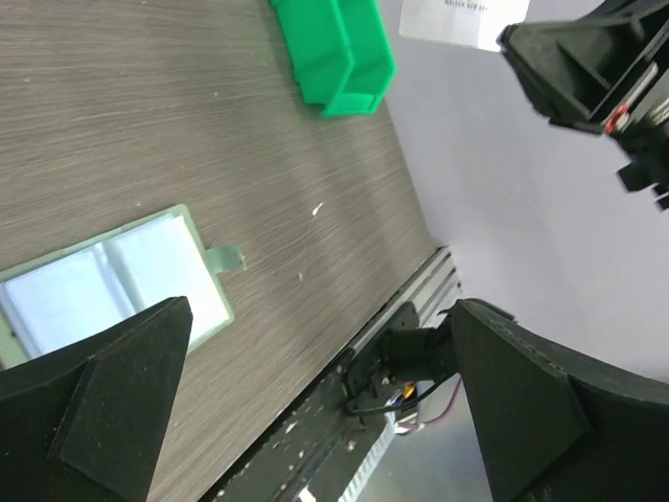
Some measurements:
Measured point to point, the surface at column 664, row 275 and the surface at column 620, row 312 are 8.4 cm apart.
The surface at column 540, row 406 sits 8.9 cm from the camera.
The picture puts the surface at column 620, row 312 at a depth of 71.1 cm.
